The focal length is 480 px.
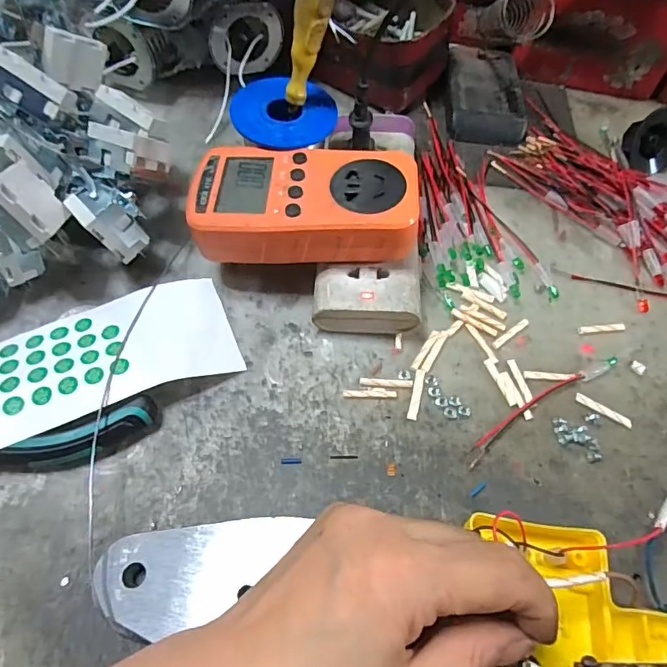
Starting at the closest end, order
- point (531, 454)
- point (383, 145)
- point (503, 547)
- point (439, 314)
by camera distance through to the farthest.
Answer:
point (503, 547) → point (531, 454) → point (439, 314) → point (383, 145)

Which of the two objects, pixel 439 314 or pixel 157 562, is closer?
pixel 157 562

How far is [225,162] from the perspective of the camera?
0.282 meters

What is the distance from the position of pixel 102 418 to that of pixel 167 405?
1.38 inches

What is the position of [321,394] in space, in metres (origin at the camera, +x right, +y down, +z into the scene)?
(-0.007, 0.035, 0.274)

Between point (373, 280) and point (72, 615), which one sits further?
point (373, 280)

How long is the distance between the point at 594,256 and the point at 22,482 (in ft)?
1.236

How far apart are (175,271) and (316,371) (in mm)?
116

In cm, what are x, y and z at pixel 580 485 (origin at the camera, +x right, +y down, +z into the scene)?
(13.2, 8.2, 25.7)

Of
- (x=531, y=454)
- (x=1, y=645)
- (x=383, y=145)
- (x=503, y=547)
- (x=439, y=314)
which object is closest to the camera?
(x=503, y=547)

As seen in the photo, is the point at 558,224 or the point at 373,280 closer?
the point at 373,280

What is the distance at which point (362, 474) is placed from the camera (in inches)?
9.94

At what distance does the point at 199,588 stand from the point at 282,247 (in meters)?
0.172

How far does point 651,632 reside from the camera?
206 millimetres

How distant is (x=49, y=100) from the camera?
253 mm

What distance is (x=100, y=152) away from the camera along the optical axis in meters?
0.274

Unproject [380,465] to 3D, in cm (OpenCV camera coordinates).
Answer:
(2.5, 7.1, 25.5)

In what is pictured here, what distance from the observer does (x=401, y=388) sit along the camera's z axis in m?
0.276

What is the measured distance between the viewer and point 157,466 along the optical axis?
0.816 ft

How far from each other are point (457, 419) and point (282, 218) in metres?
0.148

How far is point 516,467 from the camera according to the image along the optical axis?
259 mm

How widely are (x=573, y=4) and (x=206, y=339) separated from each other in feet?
1.243

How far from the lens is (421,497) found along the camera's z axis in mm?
249
